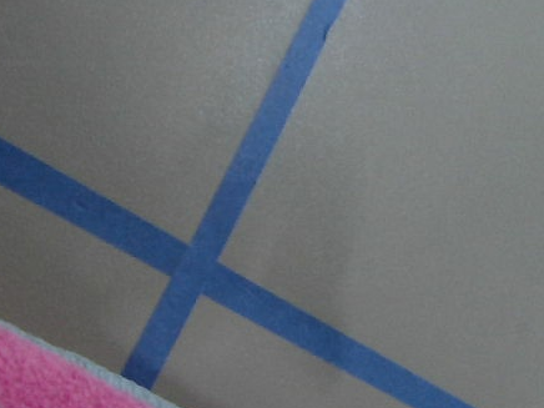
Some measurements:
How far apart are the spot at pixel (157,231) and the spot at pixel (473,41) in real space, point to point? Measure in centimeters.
13cm
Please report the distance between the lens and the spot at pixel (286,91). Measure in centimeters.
18cm
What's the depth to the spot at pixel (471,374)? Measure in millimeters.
212mm
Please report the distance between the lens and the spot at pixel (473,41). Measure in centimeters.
21cm
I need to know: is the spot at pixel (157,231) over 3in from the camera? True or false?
true
